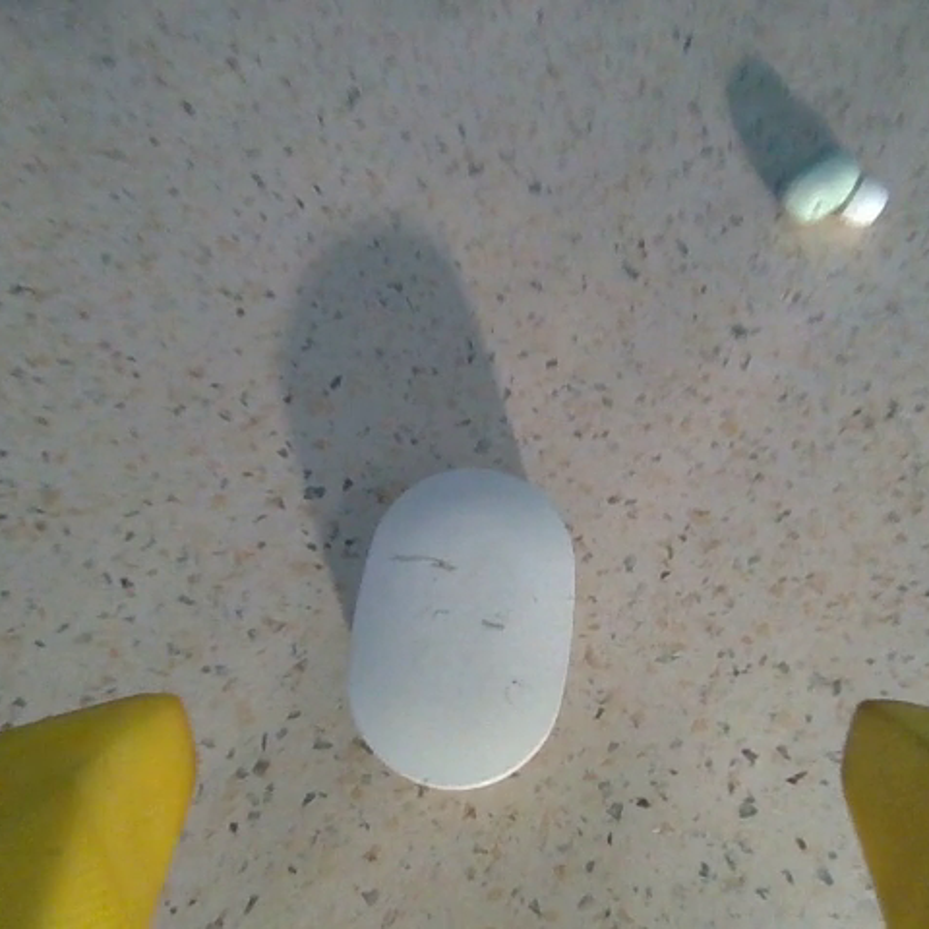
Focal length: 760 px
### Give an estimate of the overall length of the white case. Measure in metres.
0.058 m

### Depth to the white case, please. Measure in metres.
0.135 m

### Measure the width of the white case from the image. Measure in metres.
0.040 m

